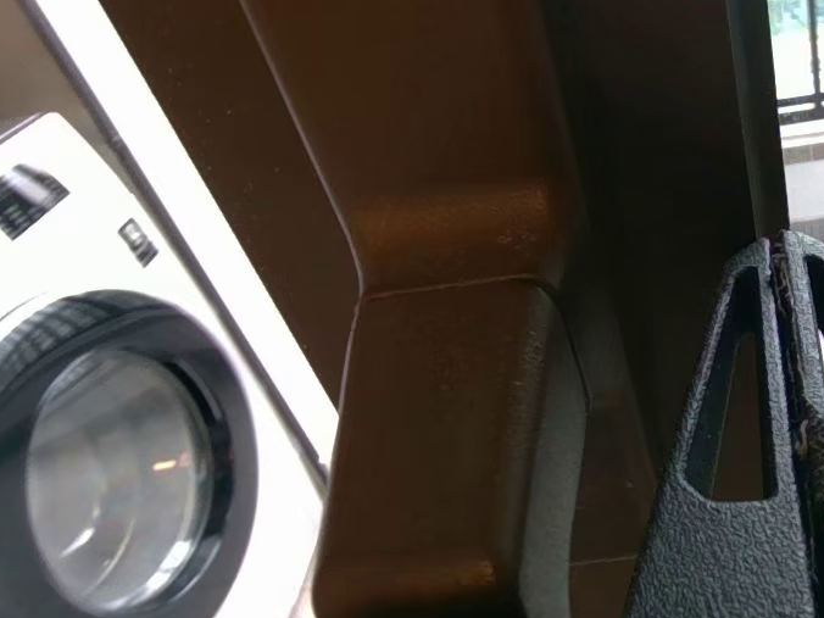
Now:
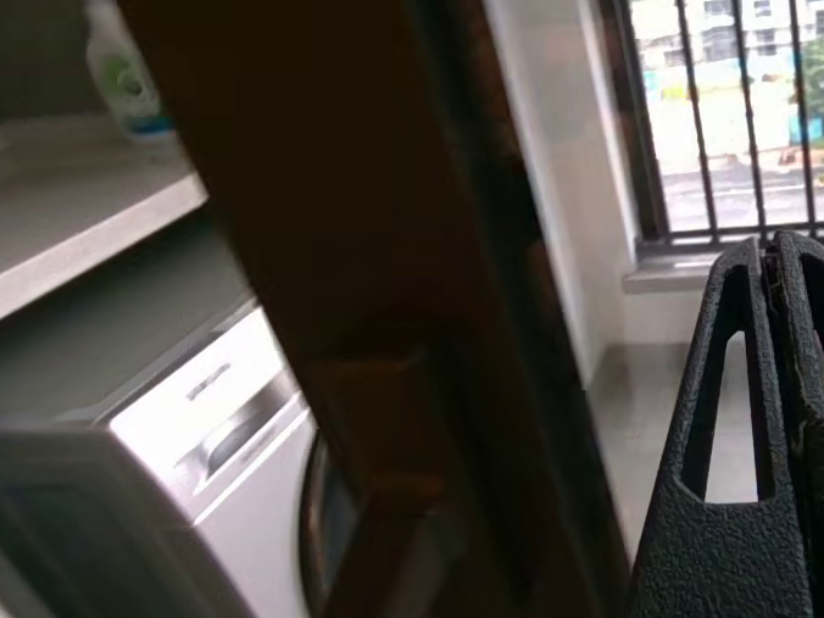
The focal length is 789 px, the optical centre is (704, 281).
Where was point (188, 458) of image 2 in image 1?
out of view
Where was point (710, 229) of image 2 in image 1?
hidden
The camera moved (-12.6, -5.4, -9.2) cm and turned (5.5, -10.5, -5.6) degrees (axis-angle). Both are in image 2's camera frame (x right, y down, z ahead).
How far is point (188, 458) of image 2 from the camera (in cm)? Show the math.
Match in image 1: out of view, so can't triangulate
Depth by eye ≈ 76.5 cm
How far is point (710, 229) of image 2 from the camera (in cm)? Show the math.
Match in image 1: hidden, so can't triangulate
Depth by eye ≈ 210.1 cm
